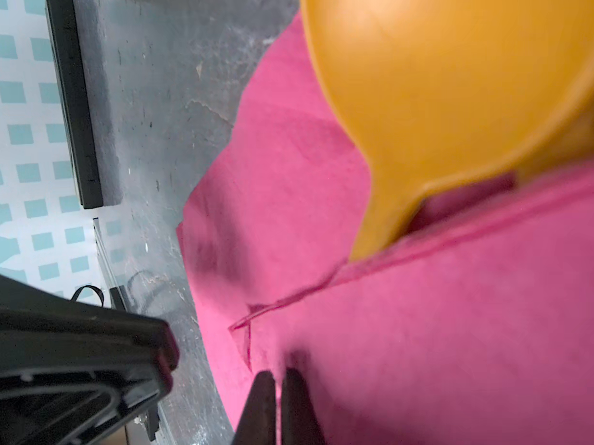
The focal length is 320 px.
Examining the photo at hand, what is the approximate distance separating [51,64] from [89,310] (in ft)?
1.871

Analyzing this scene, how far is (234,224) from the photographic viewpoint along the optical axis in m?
0.105

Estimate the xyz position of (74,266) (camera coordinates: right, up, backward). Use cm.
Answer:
(-43.8, -8.1, -61.1)

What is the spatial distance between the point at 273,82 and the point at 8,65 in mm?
602

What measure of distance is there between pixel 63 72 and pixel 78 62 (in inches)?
0.81

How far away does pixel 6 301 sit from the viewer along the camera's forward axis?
89 mm

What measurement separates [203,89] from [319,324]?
3.48 inches

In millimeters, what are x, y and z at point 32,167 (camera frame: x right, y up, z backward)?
(-444, 86, -513)

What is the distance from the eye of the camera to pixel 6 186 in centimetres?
49.9

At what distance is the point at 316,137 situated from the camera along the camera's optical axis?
0.067 meters

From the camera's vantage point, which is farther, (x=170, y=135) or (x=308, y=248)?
(x=170, y=135)

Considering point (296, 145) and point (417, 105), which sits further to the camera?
point (296, 145)

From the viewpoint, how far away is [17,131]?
0.483 meters

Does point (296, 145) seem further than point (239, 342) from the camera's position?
No

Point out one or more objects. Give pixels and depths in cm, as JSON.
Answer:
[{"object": "spoon", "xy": [449, 58], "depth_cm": 4.1}]

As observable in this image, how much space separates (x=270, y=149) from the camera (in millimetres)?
79

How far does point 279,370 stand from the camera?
3.86 inches

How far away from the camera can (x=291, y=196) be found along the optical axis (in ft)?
0.257
